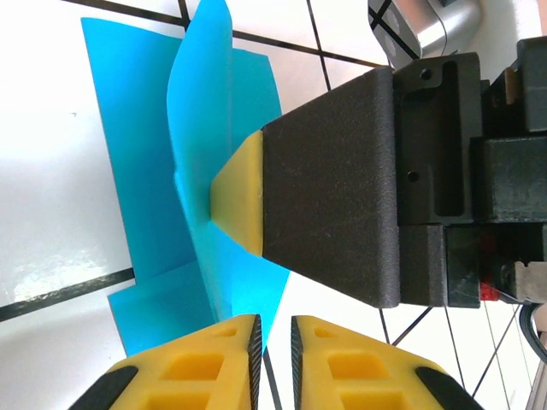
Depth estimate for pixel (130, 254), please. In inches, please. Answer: 5 inches
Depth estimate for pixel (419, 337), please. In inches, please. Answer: 10 inches
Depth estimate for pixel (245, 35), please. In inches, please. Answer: 7 inches
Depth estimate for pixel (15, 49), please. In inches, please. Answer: 4 inches
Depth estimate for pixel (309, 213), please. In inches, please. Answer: 3 inches
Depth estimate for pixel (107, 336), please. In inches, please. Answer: 4 inches
